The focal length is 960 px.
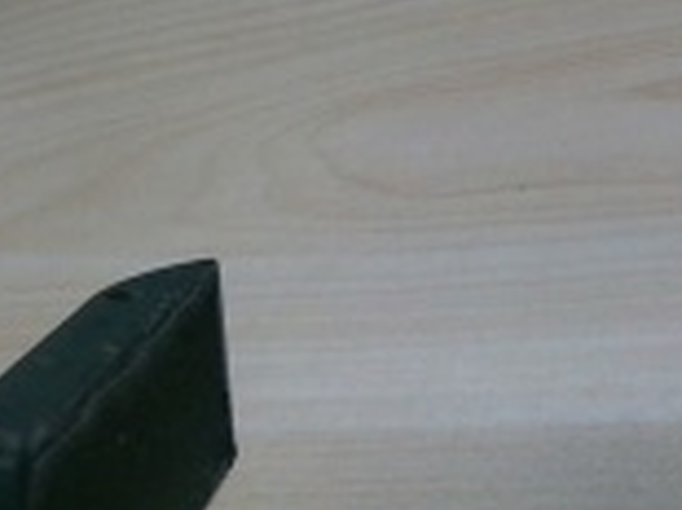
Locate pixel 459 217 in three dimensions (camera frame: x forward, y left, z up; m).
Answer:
(0.176, -0.022, 0.007)

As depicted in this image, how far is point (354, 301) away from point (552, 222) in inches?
1.52

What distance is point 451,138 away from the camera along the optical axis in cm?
19.0

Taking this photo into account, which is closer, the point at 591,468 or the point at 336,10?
the point at 591,468

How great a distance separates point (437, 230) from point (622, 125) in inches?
1.56

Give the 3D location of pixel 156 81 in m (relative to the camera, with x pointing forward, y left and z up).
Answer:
(0.250, 0.045, 0.044)

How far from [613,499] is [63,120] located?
17.9 centimetres

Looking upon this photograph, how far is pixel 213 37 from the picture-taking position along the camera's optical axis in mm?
251

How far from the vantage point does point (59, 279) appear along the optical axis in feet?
0.715

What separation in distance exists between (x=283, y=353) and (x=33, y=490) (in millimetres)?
109

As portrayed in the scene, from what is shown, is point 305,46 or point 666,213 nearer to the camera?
point 666,213

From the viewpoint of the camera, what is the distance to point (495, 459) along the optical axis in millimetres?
143

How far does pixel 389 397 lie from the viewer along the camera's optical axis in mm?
159

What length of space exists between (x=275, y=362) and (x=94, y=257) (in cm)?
6.1

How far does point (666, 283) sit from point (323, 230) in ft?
0.231

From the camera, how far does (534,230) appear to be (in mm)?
166

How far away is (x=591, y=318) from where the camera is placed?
0.492 feet

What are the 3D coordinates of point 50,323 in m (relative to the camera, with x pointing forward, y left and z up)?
(0.210, 0.058, -0.014)

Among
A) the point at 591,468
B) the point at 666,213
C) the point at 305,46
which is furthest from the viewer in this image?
the point at 305,46

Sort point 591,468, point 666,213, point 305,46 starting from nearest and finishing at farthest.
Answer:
point 591,468 < point 666,213 < point 305,46

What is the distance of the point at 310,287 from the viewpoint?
18.3cm

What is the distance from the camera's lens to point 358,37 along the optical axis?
22.5 centimetres
